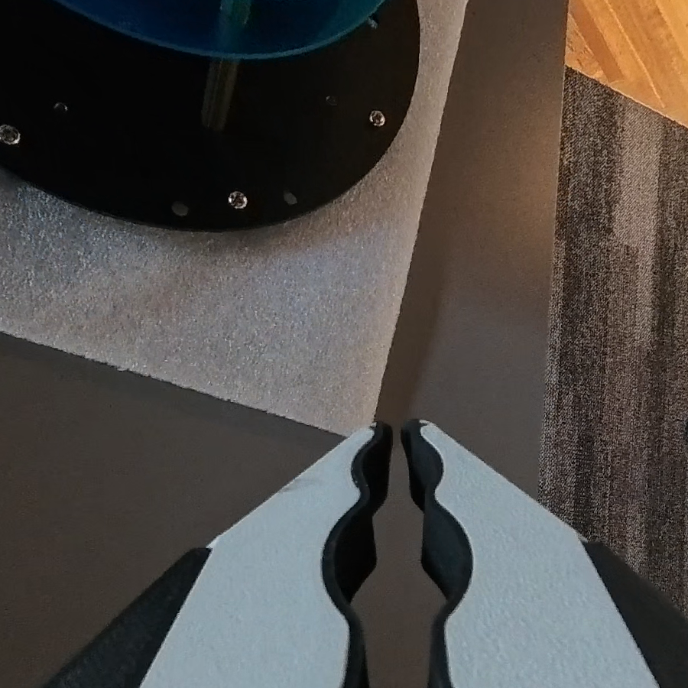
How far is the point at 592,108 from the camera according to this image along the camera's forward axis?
5.816ft

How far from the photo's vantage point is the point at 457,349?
8.53 inches

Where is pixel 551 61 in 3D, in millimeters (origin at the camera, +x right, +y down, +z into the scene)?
(85, -107, 266)

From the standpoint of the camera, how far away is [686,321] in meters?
1.707

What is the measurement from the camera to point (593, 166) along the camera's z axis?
5.658 feet

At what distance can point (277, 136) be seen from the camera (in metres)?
0.204

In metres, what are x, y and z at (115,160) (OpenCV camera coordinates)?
(-0.058, -0.045, 0.186)

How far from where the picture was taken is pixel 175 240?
0.631ft

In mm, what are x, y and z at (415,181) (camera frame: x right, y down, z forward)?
(27, -52, 226)

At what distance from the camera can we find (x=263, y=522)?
9.9 centimetres

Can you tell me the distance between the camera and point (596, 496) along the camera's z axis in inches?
56.91

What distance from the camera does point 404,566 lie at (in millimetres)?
187
